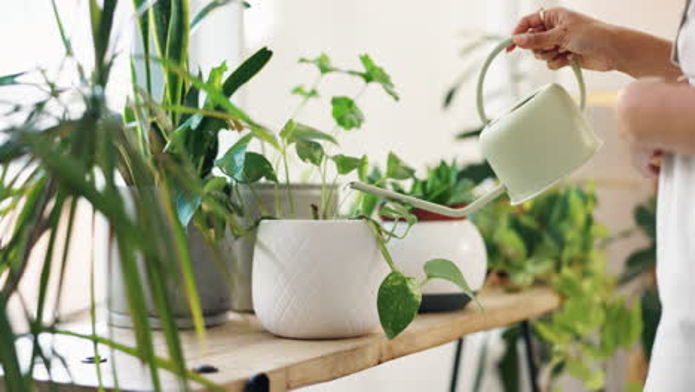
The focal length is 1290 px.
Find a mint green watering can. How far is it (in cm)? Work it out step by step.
Location: (523, 146)
Edge pixels: (380, 196), (585, 101)
Size in pixels = sqrt((585 - 380)^2 + (196 - 101)^2) = 226 px
Physical size ≈ 28.0 cm
Depth = focal length * physical size / size in pixels = 1290 * 28.0 / 226 = 159.8 cm
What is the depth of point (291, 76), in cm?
223.0
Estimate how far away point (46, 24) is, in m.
1.89
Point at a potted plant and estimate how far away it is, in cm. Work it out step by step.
Location: (331, 242)
Edge pixels: (320, 58), (337, 337)
Size in pixels = sqrt((337 - 320)^2 + (337 - 58)^2) = 280 px
Physical size ≈ 34.6 cm
Depth = focal length * physical size / size in pixels = 1290 * 34.6 / 280 = 159.4 cm
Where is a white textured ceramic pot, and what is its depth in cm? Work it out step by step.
Location: (317, 278)
Edge pixels: (254, 268), (377, 288)
Size in pixels = sqrt((377 - 254)^2 + (288 - 268)^2) = 125 px
Physical size ≈ 15.4 cm
Depth = focal length * physical size / size in pixels = 1290 * 15.4 / 125 = 158.9 cm
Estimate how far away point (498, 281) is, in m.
2.28
